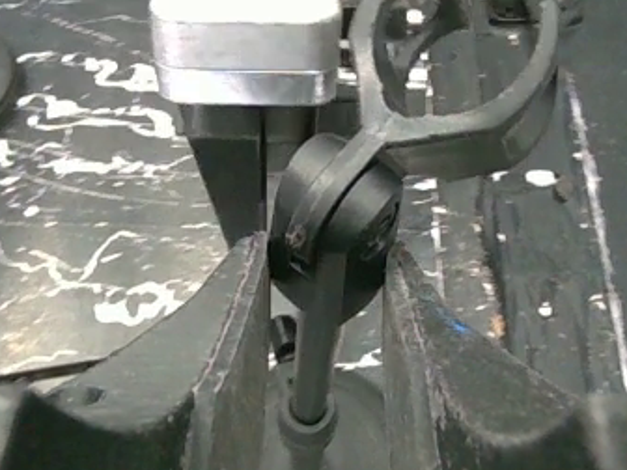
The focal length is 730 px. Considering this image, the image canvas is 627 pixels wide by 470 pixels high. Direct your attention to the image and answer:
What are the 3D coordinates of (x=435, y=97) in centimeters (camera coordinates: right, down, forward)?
(8.6, -9.6, 50.6)

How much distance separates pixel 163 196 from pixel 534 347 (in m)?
0.245

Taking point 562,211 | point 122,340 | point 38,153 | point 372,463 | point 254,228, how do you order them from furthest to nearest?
1. point 38,153
2. point 562,211
3. point 122,340
4. point 372,463
5. point 254,228

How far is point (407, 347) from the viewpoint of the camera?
0.322 ft

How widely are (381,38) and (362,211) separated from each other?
0.034 m

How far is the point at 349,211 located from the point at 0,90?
43.9 cm

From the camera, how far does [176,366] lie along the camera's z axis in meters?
0.087

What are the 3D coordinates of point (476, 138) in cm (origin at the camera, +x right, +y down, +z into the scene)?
(2.9, -1.7, 12.6)

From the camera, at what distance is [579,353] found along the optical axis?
16.52 inches

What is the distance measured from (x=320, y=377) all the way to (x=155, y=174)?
0.300 metres

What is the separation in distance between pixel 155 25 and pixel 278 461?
28.4cm

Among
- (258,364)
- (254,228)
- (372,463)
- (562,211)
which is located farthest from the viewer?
(562,211)

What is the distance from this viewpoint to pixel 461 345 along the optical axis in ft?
0.306

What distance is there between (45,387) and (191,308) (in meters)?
0.344

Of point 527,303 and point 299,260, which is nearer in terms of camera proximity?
point 299,260

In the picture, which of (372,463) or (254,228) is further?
(372,463)

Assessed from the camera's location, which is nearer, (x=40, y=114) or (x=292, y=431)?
(x=292, y=431)

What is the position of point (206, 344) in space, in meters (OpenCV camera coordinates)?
(-0.013, 0.014, 0.094)

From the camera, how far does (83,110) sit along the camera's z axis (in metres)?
0.504

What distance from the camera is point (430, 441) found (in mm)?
74

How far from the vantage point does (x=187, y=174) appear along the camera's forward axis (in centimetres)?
47.8

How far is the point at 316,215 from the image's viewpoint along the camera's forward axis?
0.128 m

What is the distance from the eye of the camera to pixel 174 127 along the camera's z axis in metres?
0.493
